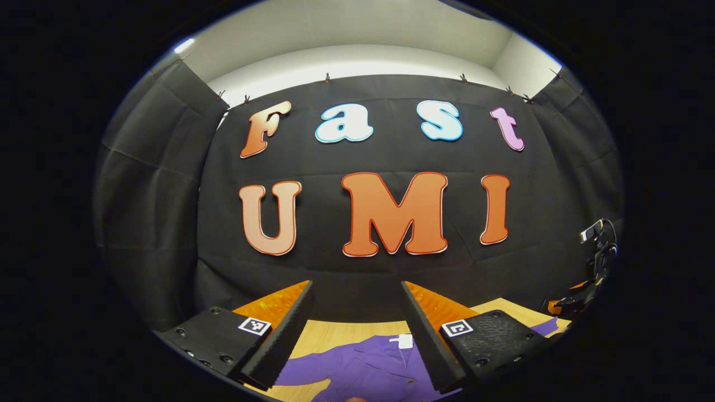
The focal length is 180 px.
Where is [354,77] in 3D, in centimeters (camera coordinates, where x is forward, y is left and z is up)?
(71.8, 1.3, 77.7)

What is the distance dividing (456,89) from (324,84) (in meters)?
0.705

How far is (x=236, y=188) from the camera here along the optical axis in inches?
29.06

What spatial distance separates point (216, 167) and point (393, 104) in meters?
1.007

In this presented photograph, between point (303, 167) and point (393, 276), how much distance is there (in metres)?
0.611

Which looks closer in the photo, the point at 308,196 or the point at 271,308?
the point at 271,308

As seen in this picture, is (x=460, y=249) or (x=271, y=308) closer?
(x=271, y=308)

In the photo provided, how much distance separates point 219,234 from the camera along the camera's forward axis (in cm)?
70.9

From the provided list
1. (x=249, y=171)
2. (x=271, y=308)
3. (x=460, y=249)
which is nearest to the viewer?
(x=271, y=308)

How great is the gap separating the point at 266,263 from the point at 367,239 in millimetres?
472

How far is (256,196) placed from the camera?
70.5 centimetres

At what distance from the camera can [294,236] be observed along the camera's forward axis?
0.662m

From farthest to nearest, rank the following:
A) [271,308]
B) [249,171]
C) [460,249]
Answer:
[249,171] > [460,249] > [271,308]

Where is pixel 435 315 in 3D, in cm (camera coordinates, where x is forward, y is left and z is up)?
(8.5, -4.9, -7.8)

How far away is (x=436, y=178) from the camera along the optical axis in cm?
59.8

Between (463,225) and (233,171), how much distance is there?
109.7 cm

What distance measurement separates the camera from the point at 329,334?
0.574 metres

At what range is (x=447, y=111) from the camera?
621 mm

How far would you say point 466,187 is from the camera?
58.7 centimetres

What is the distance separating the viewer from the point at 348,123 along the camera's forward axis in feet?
2.268

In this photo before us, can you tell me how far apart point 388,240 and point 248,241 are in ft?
2.025

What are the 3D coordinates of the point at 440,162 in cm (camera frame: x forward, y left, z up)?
(60.9, -31.5, 18.8)

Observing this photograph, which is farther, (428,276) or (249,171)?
(249,171)
